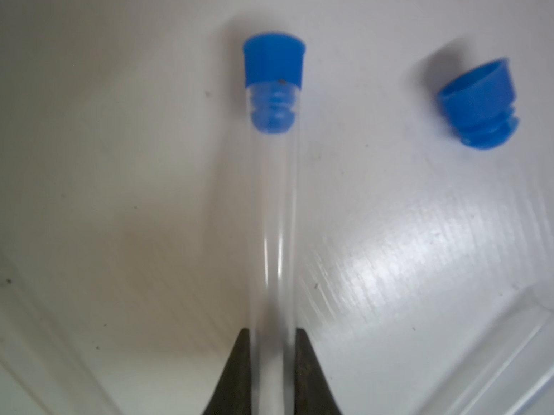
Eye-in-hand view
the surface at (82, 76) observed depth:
8 centimetres
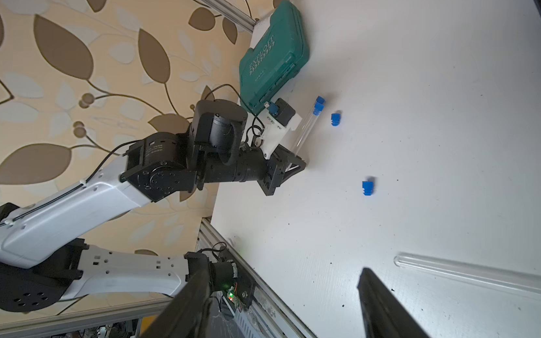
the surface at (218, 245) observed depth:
71 centimetres
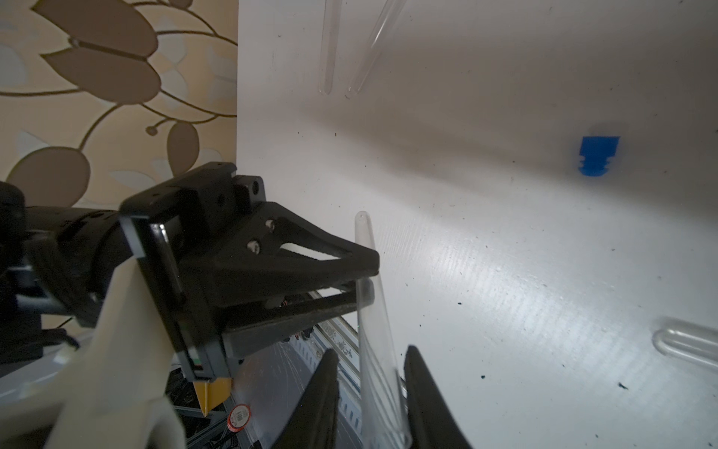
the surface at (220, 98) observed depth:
55 centimetres
